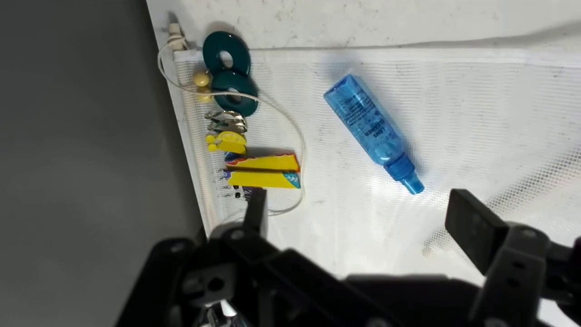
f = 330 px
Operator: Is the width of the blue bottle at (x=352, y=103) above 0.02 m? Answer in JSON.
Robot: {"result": true}
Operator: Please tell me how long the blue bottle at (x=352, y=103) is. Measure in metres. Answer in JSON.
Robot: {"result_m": 0.127}
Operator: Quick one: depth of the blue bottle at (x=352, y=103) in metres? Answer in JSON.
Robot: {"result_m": 0.280}
